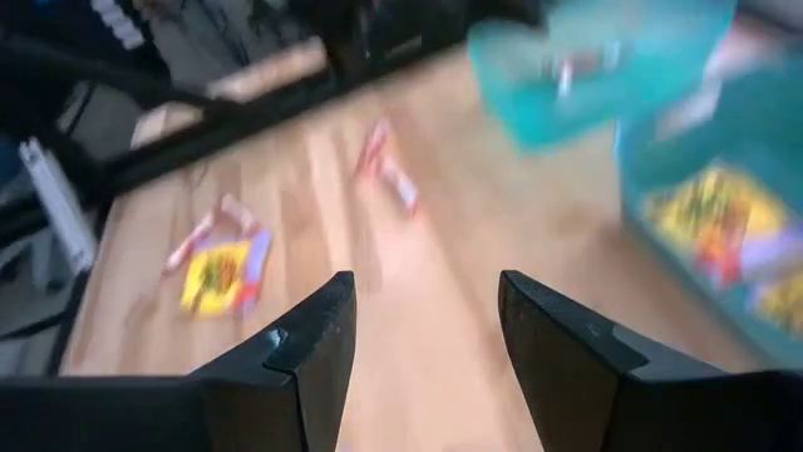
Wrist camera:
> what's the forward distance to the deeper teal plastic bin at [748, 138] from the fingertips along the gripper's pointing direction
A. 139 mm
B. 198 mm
B
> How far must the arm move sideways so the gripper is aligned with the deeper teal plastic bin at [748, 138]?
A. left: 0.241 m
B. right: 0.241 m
B
